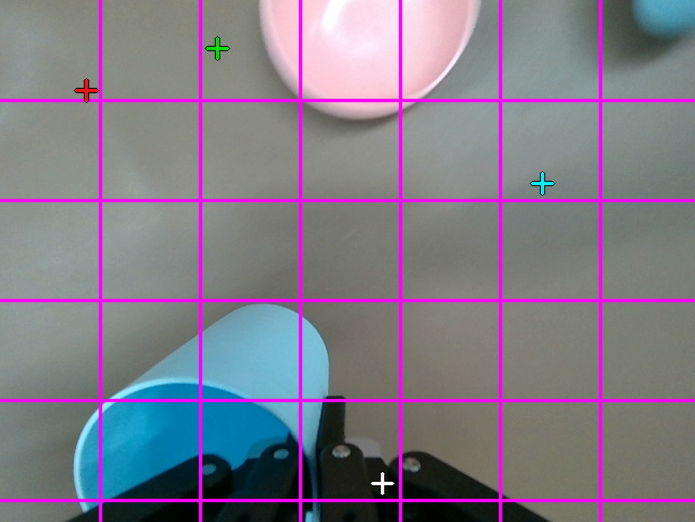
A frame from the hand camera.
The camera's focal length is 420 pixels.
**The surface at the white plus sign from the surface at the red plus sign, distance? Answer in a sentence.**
The surface at the white plus sign and the surface at the red plus sign are 390 millimetres apart.

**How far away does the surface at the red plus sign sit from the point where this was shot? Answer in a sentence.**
The range from the camera to the surface at the red plus sign is 351 millimetres.

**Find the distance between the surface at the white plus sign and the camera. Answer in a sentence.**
The camera is separated from the surface at the white plus sign by 110 millimetres.

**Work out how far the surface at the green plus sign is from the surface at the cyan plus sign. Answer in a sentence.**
The estimated distance from the surface at the cyan plus sign to the surface at the green plus sign is 281 millimetres.

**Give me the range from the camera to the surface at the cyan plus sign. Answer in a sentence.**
From where the picture was taken, the surface at the cyan plus sign is about 333 millimetres away.

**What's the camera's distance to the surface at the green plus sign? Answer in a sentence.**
From where the picture was taken, the surface at the green plus sign is about 333 millimetres away.

